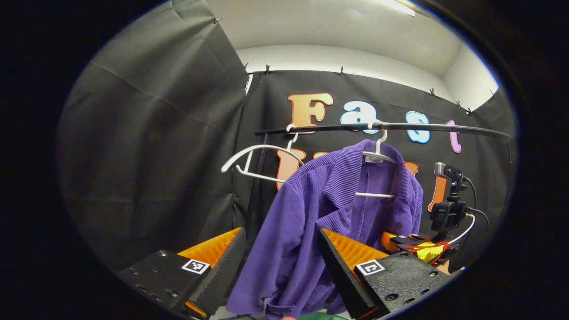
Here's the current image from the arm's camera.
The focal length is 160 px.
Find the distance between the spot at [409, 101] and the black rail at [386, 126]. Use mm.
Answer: 814
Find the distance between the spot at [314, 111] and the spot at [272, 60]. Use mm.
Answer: 1731
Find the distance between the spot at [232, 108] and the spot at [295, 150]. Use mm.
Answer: 509
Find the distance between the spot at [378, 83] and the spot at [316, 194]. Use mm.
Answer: 1066
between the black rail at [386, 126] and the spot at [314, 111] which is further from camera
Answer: spot at [314, 111]
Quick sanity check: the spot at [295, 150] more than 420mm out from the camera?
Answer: Yes.
